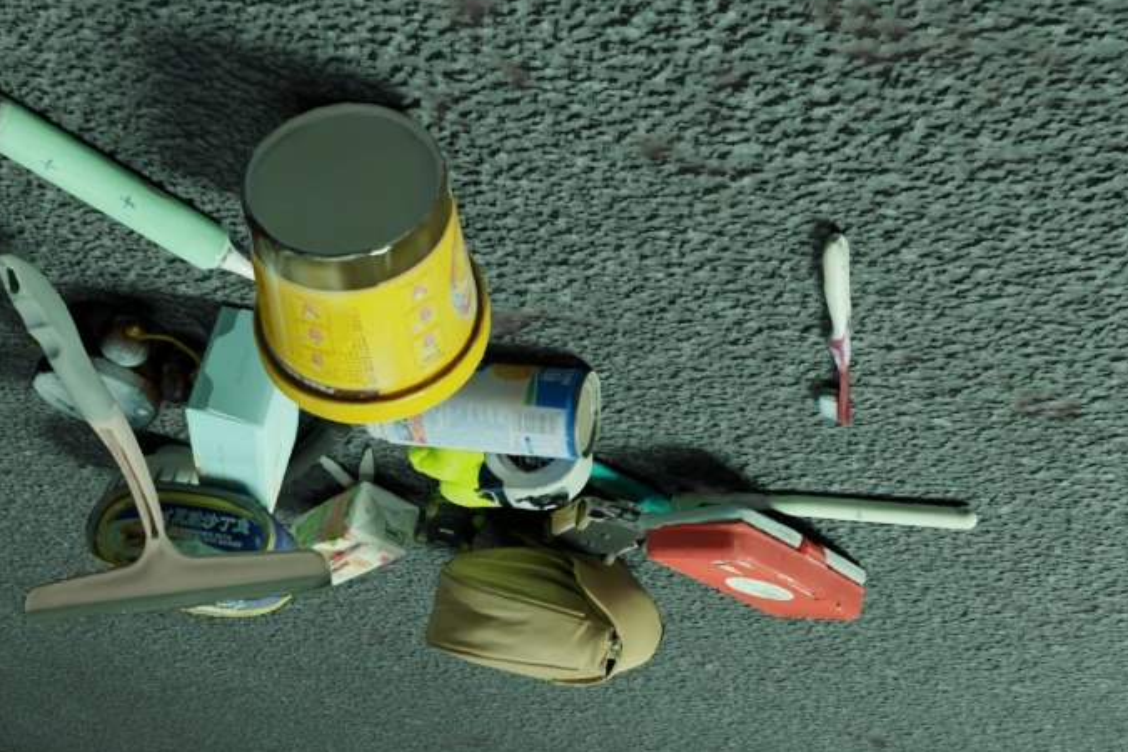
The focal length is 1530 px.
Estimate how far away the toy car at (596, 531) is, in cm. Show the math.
Endpoints: (548, 519), (644, 534)
Actual size ≈ 6.7 cm
Size in the image = √((644 − 548)² + (534 − 519)²) = 97 px
Depth = focal length × actual size / size in the image = 1530 × 6.7 / 97 = 105.7 cm
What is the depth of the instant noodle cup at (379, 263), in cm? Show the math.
Endpoints: (365, 103), (365, 423)
Actual size ≈ 15.2 cm
Size in the image = 423 − 103 = 320 px
Depth = focal length × actual size / size in the image = 1530 × 15.2 / 320 = 72.7 cm
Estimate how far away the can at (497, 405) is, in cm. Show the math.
Endpoints: (363, 425), (594, 440)
Actual size ≈ 13.8 cm
Size in the image = √((594 − 363)² + (440 − 425)²) = 231 px
Depth = focal length × actual size / size in the image = 1530 × 13.8 / 231 = 91.4 cm
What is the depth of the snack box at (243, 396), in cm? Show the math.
Endpoints: (253, 312), (200, 476)
Actual size ≈ 11.1 cm
Size in the image = √((253 − 200)² + (476 − 312)²) = 172 px
Depth = focal length × actual size / size in the image = 1530 × 11.1 / 172 = 98.7 cm
